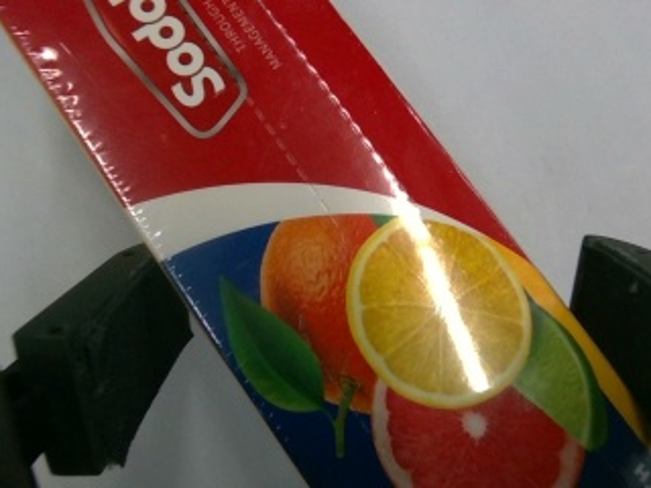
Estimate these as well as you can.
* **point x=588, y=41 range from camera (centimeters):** 15.3
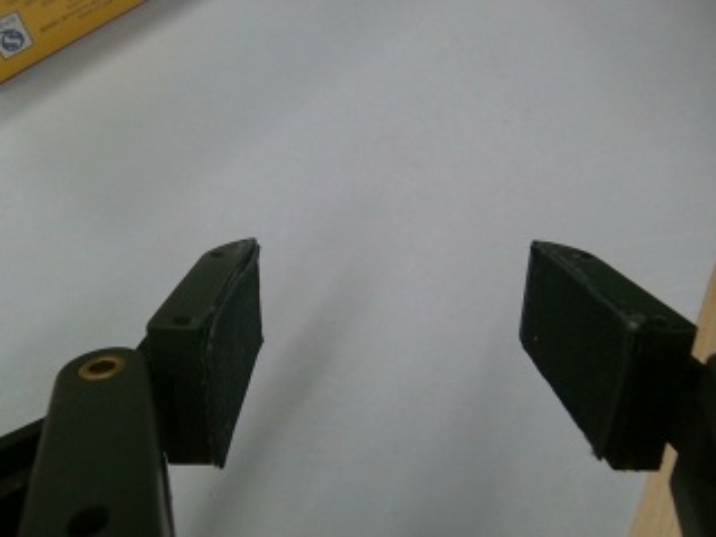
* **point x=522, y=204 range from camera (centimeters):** 18.9
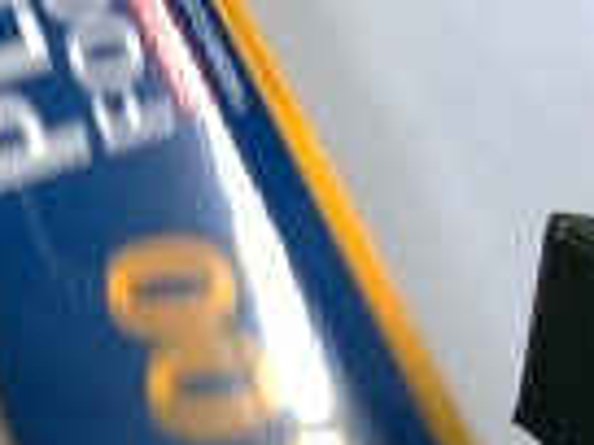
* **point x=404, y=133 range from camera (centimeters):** 25.4
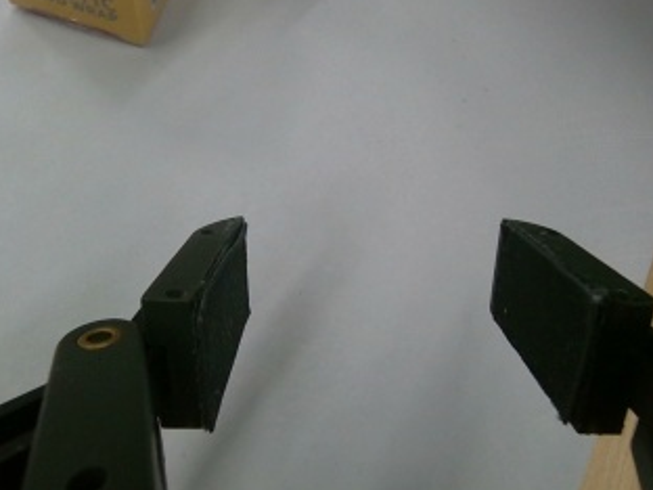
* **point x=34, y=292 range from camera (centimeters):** 14.3
